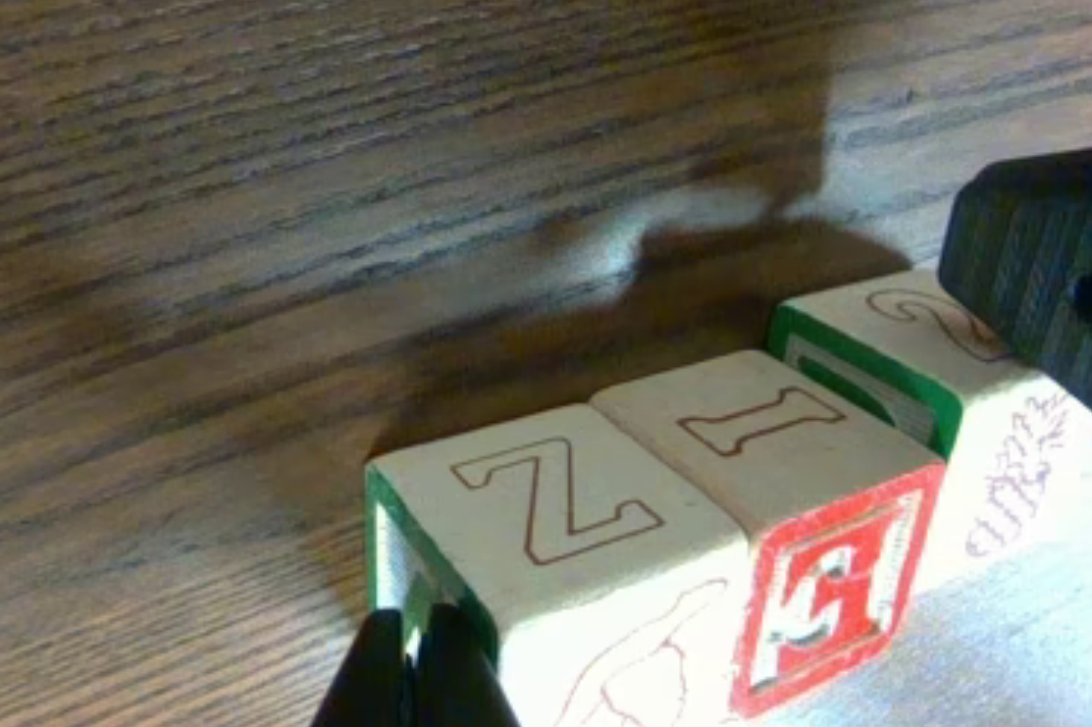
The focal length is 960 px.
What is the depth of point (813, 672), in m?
0.113
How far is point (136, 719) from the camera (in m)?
0.110
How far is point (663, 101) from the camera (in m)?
0.109
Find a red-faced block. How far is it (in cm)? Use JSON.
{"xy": [822, 481], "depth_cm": 10.4}
